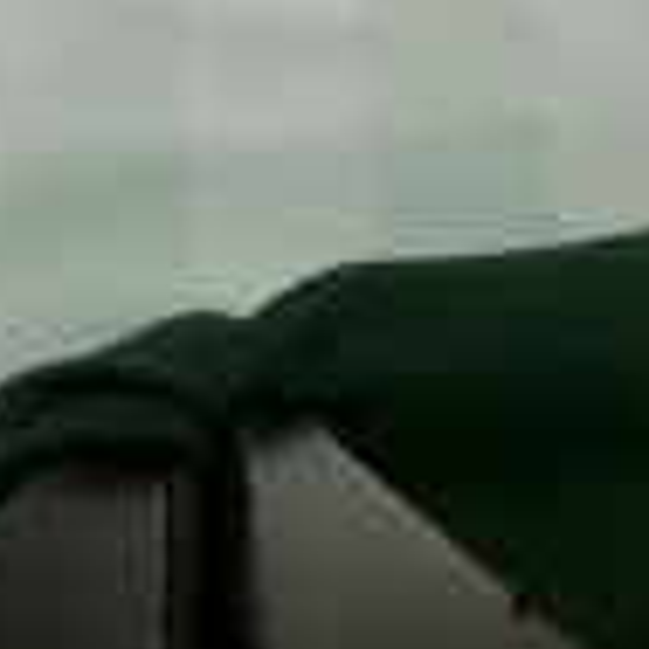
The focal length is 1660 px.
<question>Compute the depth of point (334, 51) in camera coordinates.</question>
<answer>13 in</answer>
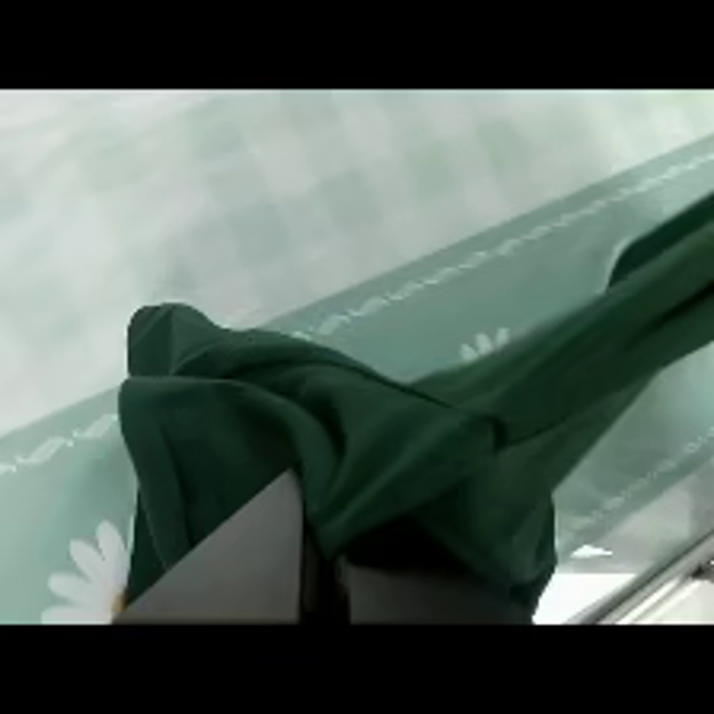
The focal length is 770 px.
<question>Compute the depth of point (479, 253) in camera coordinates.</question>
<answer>24 in</answer>
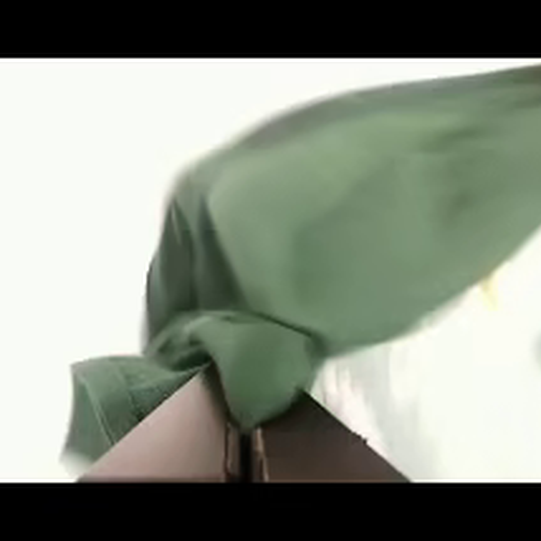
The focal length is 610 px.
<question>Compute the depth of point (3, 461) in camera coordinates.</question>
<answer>16 in</answer>
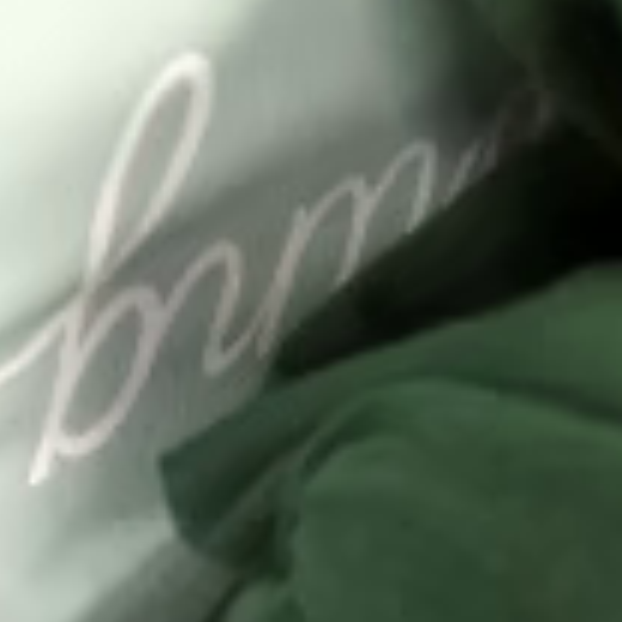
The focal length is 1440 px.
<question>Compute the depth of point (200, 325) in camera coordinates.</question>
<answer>6 in</answer>
